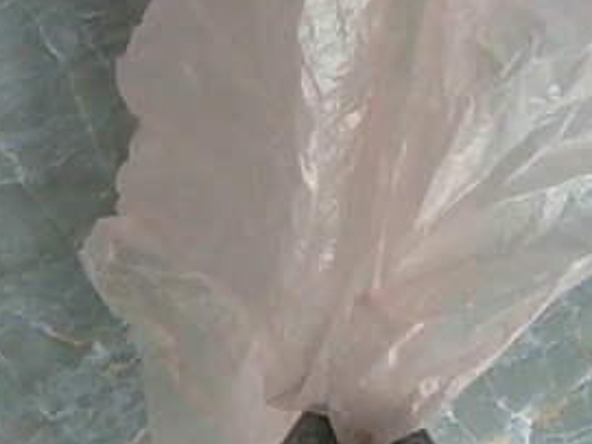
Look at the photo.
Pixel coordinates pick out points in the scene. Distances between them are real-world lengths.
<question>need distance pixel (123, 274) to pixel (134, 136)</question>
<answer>3 centimetres.</answer>
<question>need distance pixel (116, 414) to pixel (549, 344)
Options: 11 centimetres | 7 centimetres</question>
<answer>11 centimetres</answer>
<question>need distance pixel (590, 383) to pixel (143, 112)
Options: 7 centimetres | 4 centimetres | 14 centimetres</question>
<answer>14 centimetres</answer>
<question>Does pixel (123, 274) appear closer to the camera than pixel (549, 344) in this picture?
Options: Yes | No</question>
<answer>Yes</answer>
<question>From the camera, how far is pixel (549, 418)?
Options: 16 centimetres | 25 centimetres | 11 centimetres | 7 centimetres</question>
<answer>25 centimetres</answer>
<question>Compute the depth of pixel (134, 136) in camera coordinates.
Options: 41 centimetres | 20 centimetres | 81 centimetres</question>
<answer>20 centimetres</answer>
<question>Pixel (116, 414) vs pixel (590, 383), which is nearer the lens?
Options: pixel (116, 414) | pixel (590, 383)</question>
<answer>pixel (116, 414)</answer>
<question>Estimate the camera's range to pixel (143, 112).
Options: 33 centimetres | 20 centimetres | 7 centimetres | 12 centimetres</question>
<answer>20 centimetres</answer>
